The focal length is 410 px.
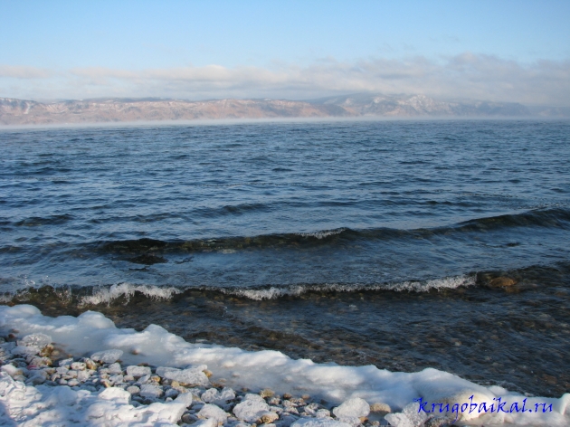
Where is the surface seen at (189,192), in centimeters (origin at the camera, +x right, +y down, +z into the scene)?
(-443, -99, 1908)

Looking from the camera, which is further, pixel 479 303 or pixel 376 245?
pixel 376 245

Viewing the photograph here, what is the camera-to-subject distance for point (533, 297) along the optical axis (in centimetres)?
811

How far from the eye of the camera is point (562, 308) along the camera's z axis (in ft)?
24.8

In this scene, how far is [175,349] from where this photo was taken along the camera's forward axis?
6.14m

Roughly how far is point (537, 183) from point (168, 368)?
68.2ft

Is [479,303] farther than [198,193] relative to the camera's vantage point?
No

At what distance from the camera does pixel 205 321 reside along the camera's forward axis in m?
7.40

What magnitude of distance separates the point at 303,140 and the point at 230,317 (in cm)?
4772

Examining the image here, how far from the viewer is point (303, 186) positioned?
19953mm

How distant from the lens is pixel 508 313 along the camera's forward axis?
745 centimetres

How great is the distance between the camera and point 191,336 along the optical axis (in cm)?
679

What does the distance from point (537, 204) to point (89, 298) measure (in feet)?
50.6

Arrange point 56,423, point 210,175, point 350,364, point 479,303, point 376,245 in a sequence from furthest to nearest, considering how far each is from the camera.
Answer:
point 210,175 > point 376,245 > point 479,303 > point 350,364 > point 56,423

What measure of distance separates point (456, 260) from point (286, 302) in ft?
15.3

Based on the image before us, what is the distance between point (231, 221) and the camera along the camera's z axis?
13945mm

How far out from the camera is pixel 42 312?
25.4ft

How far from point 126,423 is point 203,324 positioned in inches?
126

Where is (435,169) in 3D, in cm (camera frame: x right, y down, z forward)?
(940, -274, 2566)

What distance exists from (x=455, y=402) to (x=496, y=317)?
124 inches

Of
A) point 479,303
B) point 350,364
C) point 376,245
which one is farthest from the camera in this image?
point 376,245

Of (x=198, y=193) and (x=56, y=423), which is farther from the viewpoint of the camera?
(x=198, y=193)

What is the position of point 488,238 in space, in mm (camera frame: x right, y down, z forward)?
(5911, 724, 11969)
